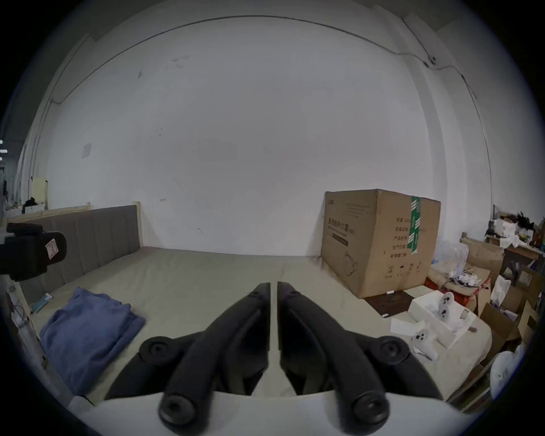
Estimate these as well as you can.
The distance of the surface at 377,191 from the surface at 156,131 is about 1595 millimetres.
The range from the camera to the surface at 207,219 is 1126 millimetres.
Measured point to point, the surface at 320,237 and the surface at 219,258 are 758 millimetres apart.
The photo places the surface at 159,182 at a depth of 1062 millimetres.
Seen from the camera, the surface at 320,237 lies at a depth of 1197 millimetres.
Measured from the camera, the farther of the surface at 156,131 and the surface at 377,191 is the surface at 156,131.
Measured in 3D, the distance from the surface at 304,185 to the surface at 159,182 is 1136 millimetres.
